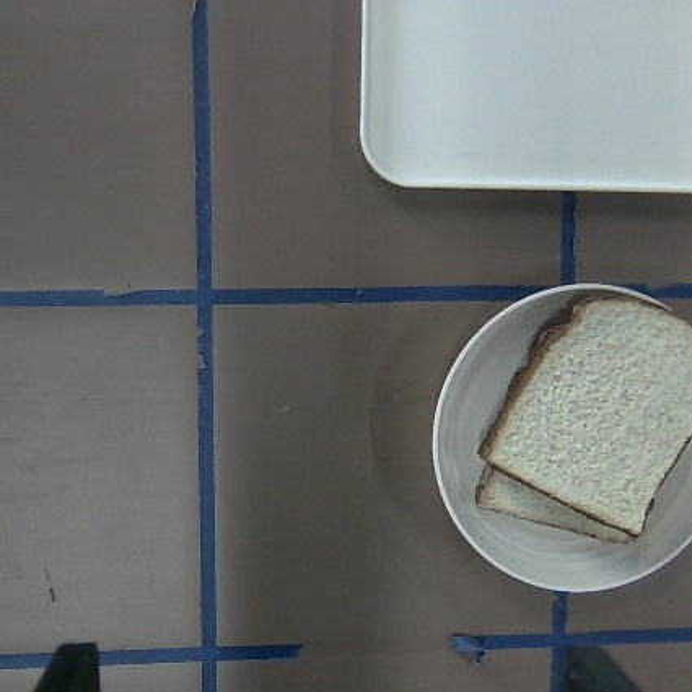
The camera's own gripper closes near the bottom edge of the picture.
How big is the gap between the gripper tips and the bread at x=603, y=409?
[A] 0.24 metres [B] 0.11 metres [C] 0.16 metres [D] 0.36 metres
D
